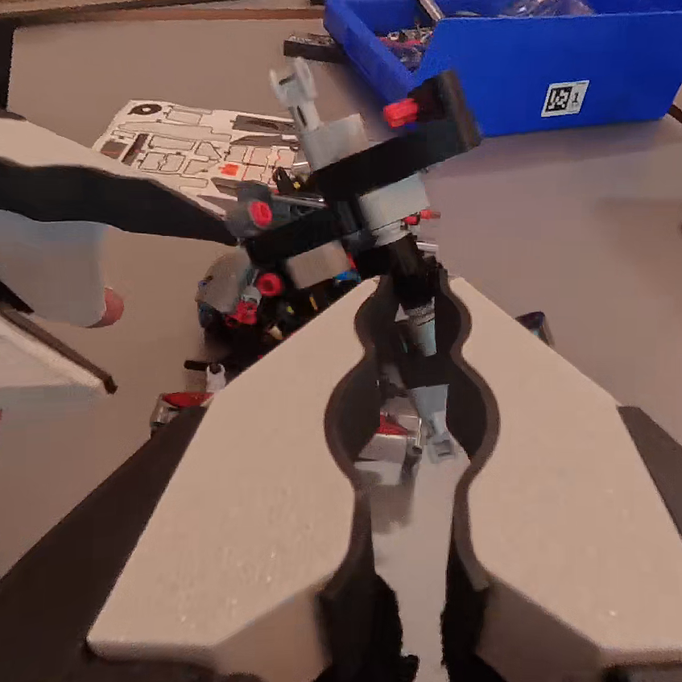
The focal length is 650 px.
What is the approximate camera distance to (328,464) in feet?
0.278

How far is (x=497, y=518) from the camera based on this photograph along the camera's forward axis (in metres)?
0.075

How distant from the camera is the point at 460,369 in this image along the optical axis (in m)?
0.101

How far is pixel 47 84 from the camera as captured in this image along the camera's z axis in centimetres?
57.4

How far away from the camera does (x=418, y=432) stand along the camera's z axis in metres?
0.280

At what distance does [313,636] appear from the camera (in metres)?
0.070

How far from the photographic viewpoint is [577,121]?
0.567 metres

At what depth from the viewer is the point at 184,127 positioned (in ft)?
1.749

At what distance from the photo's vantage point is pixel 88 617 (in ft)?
0.225
